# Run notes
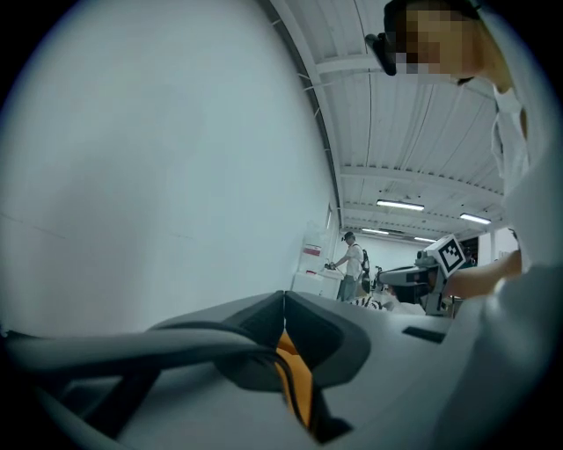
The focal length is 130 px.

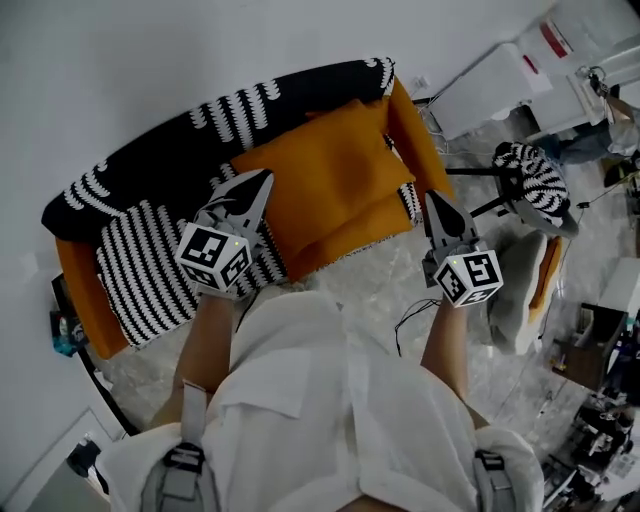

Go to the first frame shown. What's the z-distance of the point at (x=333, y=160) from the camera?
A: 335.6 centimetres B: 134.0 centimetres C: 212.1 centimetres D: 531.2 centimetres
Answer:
C: 212.1 centimetres
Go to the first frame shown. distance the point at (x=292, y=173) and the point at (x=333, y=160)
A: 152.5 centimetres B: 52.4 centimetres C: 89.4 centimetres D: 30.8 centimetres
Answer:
A: 152.5 centimetres
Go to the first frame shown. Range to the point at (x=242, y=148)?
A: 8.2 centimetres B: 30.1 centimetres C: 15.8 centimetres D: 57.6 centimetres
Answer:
D: 57.6 centimetres
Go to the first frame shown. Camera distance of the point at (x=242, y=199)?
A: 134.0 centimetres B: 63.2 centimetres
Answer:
B: 63.2 centimetres
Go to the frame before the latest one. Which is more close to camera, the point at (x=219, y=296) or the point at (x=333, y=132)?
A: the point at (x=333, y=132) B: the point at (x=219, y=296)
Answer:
B: the point at (x=219, y=296)
